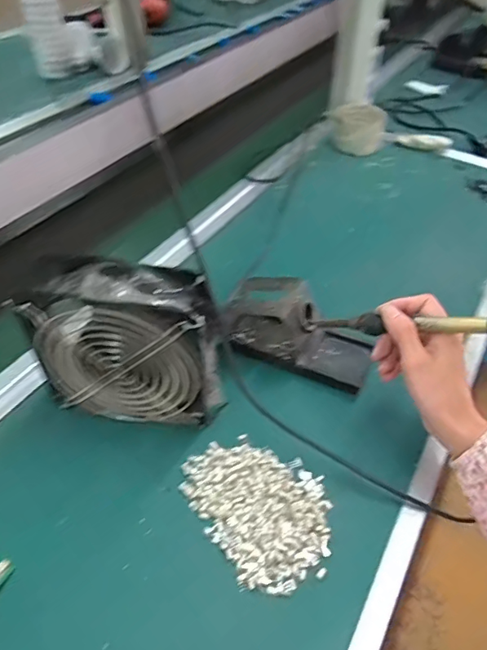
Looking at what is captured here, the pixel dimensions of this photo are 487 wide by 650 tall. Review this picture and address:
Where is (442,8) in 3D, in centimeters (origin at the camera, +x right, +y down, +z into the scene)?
(84.0, -131.3, 213.8)

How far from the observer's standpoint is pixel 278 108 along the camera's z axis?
98.3 cm

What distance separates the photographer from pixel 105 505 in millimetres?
418

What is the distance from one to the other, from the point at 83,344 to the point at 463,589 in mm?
1070

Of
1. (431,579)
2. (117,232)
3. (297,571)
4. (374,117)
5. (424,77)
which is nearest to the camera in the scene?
(297,571)

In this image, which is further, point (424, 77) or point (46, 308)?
point (424, 77)

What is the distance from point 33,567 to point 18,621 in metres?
0.038

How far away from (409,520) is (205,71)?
78.0cm

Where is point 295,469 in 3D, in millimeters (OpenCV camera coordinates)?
(48, 133, 441)

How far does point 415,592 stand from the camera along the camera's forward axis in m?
1.067

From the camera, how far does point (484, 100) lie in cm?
116.8

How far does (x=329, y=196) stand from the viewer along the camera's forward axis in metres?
0.835

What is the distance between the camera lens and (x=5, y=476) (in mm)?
434

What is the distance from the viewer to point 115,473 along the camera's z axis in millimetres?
442

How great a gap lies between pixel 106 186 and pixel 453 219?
1.729 ft

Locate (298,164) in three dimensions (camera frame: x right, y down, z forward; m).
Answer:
(0.099, -0.274, 0.879)

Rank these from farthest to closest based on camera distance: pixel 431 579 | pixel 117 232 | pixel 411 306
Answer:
1. pixel 431 579
2. pixel 117 232
3. pixel 411 306

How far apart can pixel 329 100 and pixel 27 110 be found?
59.3 centimetres

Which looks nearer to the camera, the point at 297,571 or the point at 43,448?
the point at 297,571

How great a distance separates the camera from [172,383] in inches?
16.81

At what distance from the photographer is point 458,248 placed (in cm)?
74.3

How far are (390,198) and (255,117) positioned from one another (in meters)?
0.338

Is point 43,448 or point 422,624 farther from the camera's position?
point 422,624
